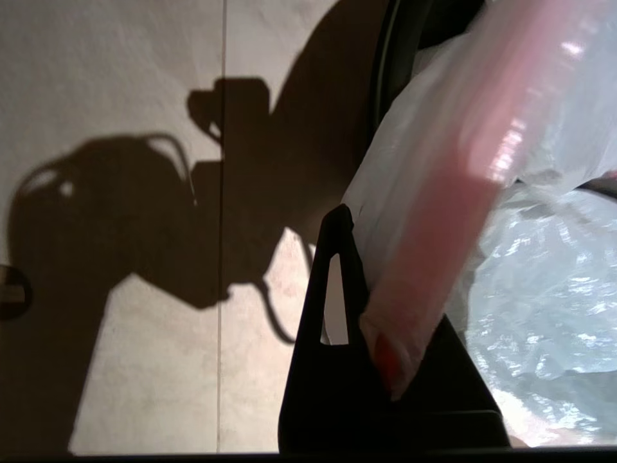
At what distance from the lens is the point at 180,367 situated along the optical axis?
438mm

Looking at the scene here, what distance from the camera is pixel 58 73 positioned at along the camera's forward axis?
388 millimetres

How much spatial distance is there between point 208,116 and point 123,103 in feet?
0.261

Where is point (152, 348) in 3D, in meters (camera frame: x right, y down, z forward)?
(-0.163, 0.121, 0.434)

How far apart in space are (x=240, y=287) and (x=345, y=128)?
18.9 cm

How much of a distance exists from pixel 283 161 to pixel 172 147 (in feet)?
0.350

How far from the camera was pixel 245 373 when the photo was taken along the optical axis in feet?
1.449

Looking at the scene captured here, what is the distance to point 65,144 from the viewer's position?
15.64 inches

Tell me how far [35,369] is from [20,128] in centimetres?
24.4

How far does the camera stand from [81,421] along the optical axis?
1.461 ft

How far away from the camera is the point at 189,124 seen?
398 millimetres

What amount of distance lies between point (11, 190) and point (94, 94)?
123mm

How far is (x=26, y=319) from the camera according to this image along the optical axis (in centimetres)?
42.5

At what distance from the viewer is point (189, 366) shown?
438 millimetres

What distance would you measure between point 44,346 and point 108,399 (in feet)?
0.280

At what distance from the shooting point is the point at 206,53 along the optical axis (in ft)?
1.278

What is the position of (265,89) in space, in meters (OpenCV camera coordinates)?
(-0.041, -0.134, 0.395)

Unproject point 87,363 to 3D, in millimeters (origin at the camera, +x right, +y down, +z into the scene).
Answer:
(-231, 137, 435)
